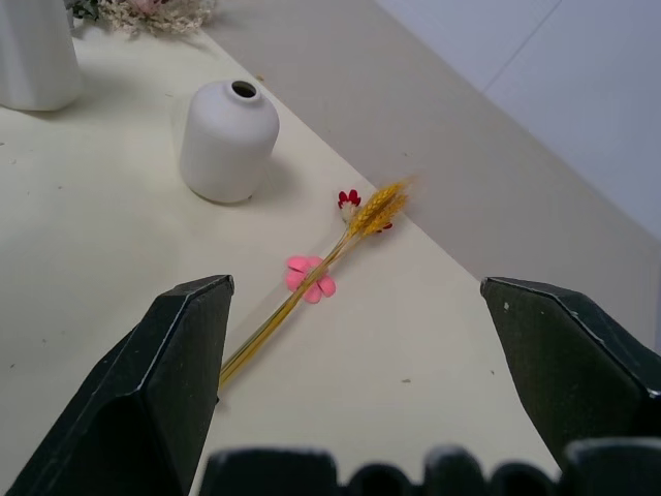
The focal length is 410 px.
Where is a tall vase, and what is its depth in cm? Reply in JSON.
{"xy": [232, 124], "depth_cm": 29.8}
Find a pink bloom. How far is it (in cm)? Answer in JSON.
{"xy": [300, 266], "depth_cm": 35.2}
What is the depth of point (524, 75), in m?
0.665
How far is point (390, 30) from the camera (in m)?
0.705
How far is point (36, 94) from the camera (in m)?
0.313
